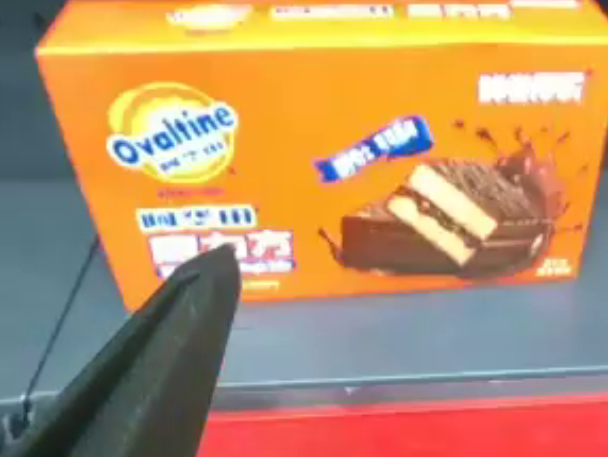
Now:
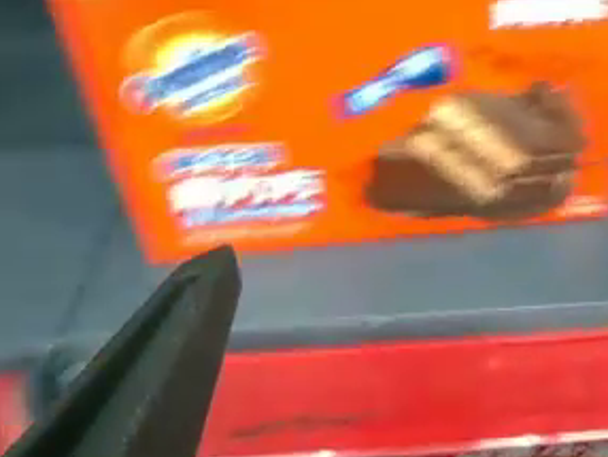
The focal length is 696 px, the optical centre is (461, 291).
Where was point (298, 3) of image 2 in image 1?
[282, 73]
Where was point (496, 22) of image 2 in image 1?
[474, 98]
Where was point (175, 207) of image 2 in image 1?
[151, 261]
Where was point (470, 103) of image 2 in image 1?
[447, 171]
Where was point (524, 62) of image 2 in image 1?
[499, 136]
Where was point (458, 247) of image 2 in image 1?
[431, 306]
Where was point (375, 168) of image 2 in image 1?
[350, 230]
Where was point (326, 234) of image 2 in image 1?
[301, 290]
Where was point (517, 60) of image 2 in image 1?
[493, 133]
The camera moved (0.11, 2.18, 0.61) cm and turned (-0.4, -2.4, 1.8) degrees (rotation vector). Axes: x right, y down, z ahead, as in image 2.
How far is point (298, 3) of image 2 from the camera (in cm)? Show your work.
Same point in image 1: (282, 73)
Lens distortion: small
Corrected for the turn = (282, 73) rotated by (0.4, 2.4, -1.8) degrees = (306, 75)
Disparity in y = 75 - 3 = 72 px
Pixels from centre = 75 - 291 = -216 px
Depth = (focal length * move down - pixels from centre * move ahead) / disparity = (696 * 2.18 - (-216) * 0.61) / 72 = (1517.28 - (-131.76)) / 72 = 1649.04 / 72 = 22.9 cm
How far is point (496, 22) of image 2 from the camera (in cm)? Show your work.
Same point in image 1: (474, 98)
Lens distortion: small
Corrected for the turn = (474, 98) rotated by (0.4, 2.4, -1.8) degrees = (497, 92)
Disparity in y = 92 - 22 = 70 px
Pixels from centre = 92 - 291 = -199 px
Depth = (focal length * move down - pixels from centre * move ahead) / disparity = (696 * 2.18 - (-199) * 0.61) / 70 = (1517.28 - (-121.39)) / 70 = 1638.67 / 70 = 23.4 cm
